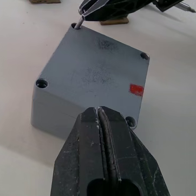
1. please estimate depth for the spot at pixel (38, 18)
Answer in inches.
9.7
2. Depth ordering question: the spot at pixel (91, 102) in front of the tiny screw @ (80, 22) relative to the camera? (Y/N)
Y
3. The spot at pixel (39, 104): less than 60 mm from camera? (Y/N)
N
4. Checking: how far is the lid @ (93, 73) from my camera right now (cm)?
14.6
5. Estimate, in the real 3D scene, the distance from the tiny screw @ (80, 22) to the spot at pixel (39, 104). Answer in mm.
71
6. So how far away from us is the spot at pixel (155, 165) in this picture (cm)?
6.6
